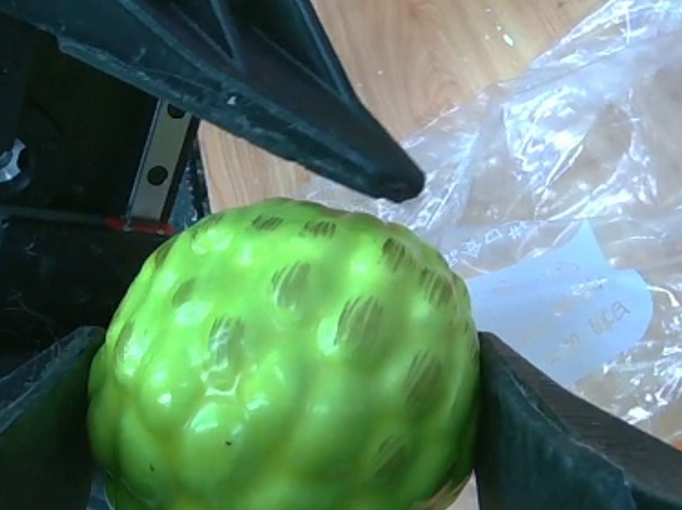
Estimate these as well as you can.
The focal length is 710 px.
Is the surface at <588, 359> located more distant from the camera compared to the surface at <197, 0>? (yes/no) -> yes
How far is the surface at <449, 195> from where the picture was taken? -> 36.0 cm
Distance of the surface at <637, 285> from the lens? -> 20.4 cm
is the camera less than 53 cm away from the surface at <642, 157>
(yes/no) -> yes
Work out how far the surface at <157, 226> is from the camera's viewpoint. -> 19.9 cm
Estimate the distance that separates the surface at <197, 0> and the surface at <588, 359>. -> 14.3 cm
The surface at <130, 407> is how far from the camera? -> 11.1 cm
